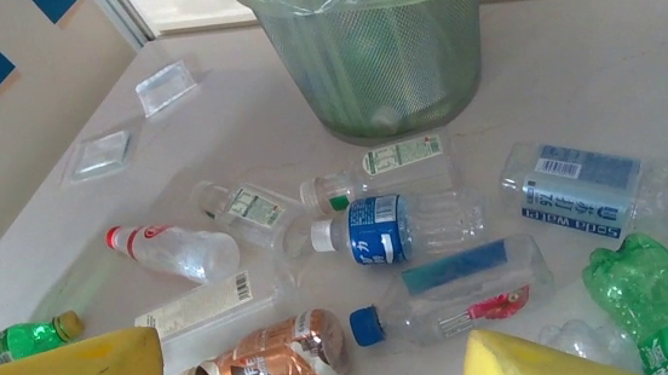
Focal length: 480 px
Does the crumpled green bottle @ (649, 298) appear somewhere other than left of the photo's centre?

Yes.

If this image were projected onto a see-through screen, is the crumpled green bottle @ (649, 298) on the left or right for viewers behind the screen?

Left.

